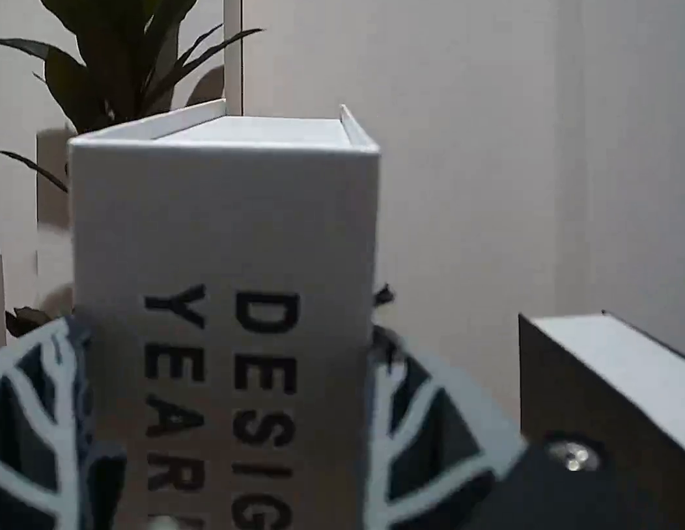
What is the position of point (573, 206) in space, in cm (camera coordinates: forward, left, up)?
(151.9, -53.5, 12.5)

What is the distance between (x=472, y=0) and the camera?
154.2 centimetres

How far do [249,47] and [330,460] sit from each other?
1.604 metres

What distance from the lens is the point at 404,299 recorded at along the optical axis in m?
1.679

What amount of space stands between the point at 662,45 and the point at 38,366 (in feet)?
5.096

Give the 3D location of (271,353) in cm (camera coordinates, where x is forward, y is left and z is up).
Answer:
(11.3, 1.2, -1.6)

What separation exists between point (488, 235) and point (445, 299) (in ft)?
0.624

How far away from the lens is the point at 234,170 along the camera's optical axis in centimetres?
10.1

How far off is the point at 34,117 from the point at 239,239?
1.775 meters

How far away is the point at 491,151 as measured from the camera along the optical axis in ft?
5.252

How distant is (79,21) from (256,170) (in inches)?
47.17

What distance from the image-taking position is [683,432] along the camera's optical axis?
0.517 feet

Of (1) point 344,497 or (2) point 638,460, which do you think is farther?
(2) point 638,460

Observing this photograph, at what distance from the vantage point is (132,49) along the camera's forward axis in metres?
1.191

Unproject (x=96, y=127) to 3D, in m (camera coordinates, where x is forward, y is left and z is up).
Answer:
(1.250, 0.505, 0.275)

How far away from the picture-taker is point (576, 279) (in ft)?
5.039

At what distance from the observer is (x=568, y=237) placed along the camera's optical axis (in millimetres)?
1560

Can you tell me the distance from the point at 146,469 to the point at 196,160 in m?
0.060

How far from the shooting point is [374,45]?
1576mm
